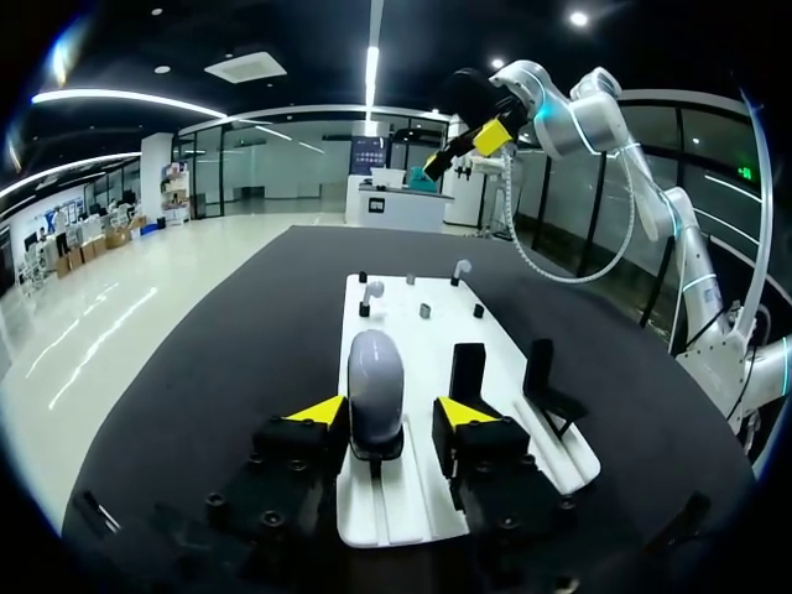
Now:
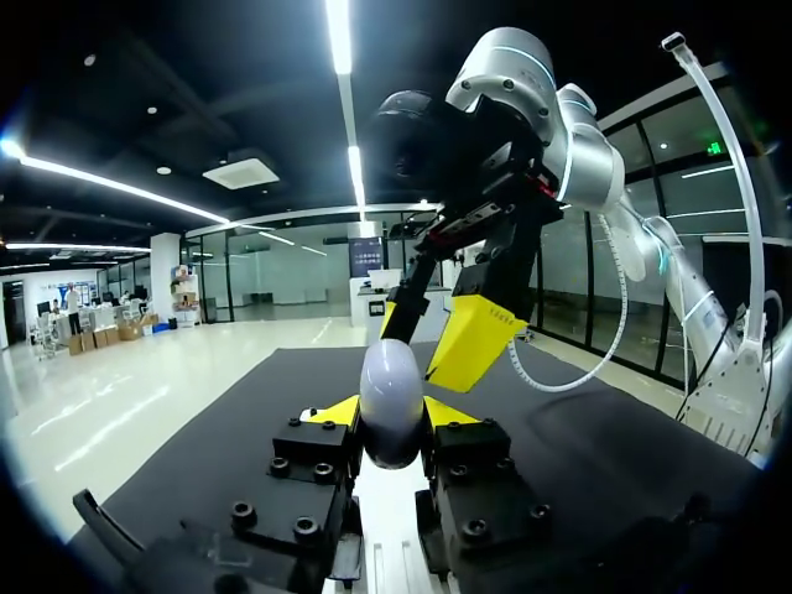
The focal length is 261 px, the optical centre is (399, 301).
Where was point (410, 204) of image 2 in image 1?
[420, 112]
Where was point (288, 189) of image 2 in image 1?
[295, 84]
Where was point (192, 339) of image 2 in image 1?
[180, 237]
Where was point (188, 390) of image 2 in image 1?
[176, 287]
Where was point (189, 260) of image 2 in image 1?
[181, 158]
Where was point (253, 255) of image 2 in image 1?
[248, 149]
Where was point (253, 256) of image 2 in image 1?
[248, 151]
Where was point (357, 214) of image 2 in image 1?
[363, 113]
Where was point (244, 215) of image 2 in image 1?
[243, 109]
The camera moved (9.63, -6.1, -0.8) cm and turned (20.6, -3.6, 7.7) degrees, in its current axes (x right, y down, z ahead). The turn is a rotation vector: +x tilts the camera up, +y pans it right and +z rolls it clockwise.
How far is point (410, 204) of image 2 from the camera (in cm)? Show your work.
Match in image 1: (420, 112)
Lens distortion: too large to triangulate
Depth ~ 468.5 cm
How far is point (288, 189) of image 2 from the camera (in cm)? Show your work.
Match in image 1: (295, 84)
Lens distortion: too large to triangulate
Depth ~ 378.6 cm
